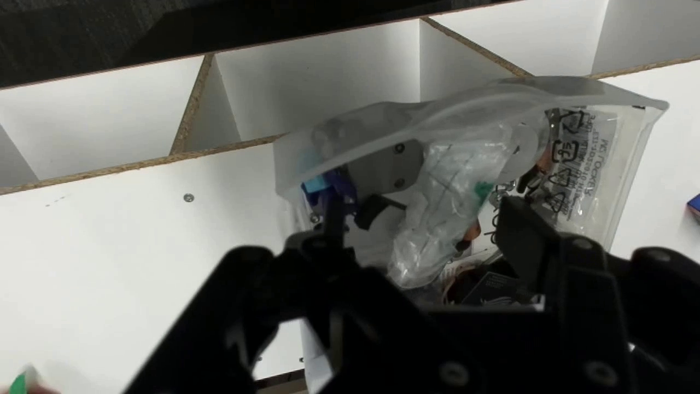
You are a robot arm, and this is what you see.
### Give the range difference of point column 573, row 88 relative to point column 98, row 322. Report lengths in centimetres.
-19.5 cm

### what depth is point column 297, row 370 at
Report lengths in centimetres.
44.1 cm

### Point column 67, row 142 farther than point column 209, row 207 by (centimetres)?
24.1 cm

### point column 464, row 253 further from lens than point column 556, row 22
no

